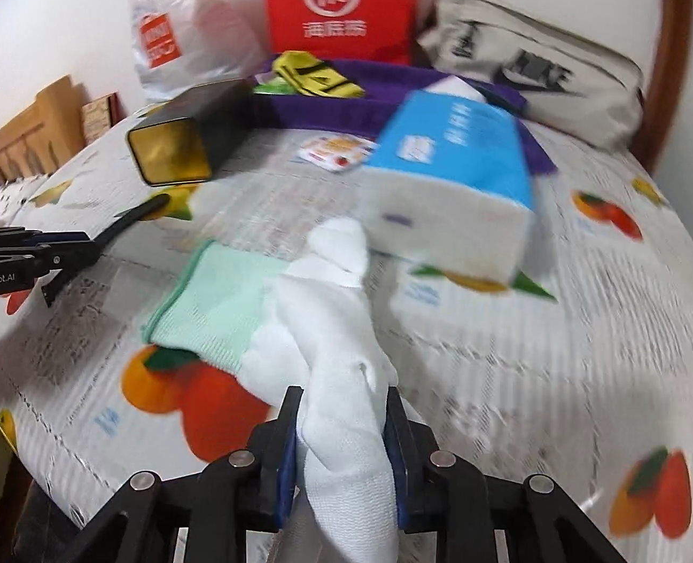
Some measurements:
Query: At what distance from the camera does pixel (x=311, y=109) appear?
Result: 29.7 centimeters.
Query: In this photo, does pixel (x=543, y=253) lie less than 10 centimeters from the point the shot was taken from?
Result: No.
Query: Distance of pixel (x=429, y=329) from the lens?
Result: 15.2 centimeters.
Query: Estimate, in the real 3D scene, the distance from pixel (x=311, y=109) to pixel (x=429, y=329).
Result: 25.4 centimeters.
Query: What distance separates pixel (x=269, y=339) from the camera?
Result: 13.5 centimeters.
